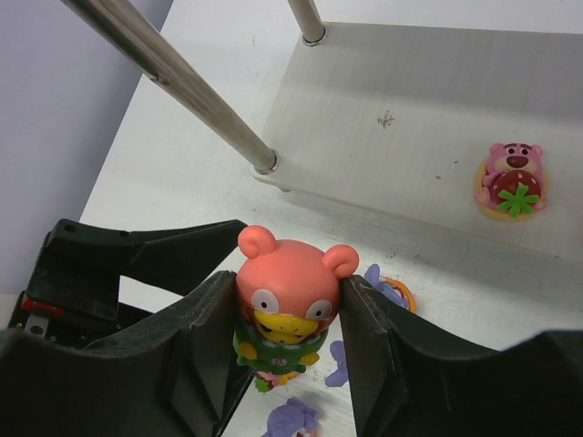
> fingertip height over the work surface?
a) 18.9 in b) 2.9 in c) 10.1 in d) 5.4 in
c)
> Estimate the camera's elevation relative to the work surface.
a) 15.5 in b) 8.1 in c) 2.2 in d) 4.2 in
a)
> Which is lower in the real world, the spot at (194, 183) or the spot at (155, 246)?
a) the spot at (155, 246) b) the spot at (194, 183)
b)
